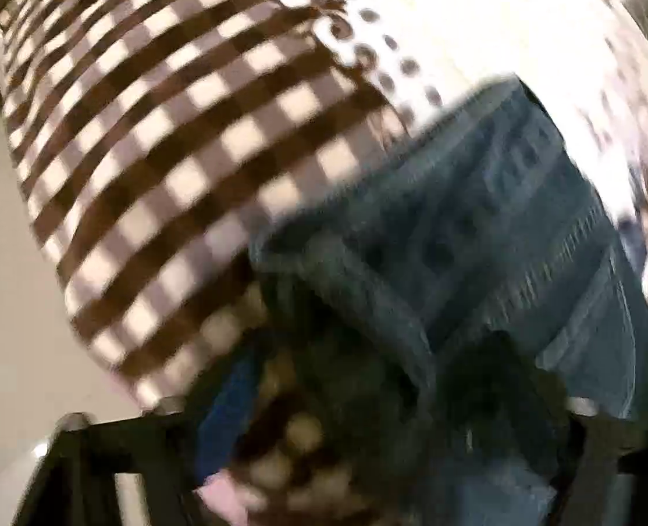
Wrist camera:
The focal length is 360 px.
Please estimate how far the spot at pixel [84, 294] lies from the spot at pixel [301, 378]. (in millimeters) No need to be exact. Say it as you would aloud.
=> One hundred seven millimetres.
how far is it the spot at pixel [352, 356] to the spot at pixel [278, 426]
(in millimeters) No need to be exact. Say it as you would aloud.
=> Fifty millimetres.
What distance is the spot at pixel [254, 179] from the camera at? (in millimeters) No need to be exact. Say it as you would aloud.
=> One hundred forty-eight millimetres.
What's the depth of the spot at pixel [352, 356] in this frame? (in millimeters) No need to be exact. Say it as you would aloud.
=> One hundred thirty-three millimetres.
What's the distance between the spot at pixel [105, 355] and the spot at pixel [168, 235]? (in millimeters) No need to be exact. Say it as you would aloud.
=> Sixty-five millimetres.
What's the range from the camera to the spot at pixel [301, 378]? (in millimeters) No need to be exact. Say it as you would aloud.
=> One hundred forty-one millimetres.
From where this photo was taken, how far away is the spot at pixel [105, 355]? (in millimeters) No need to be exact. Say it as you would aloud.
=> One hundred thirty-eight millimetres.
